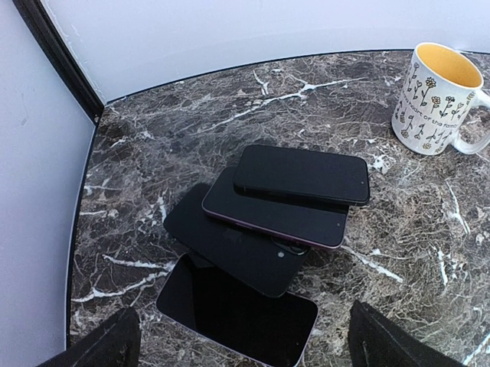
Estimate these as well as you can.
[request] how far left right up down to get on the mug
(in inches)
[reply] Right by 7.8 inches and up by 3.9 inches
[request] The black phone at x=266, y=329: left or right of the hand?
[reply] Right
[request] Teleop question: on the wrist feed, do I drive up or down to aim at the black phone at x=266, y=329?
[reply] Down
[request] Is the mug beyond where the jaws end up after a 3 inches advance along their pointing direction?
[reply] Yes
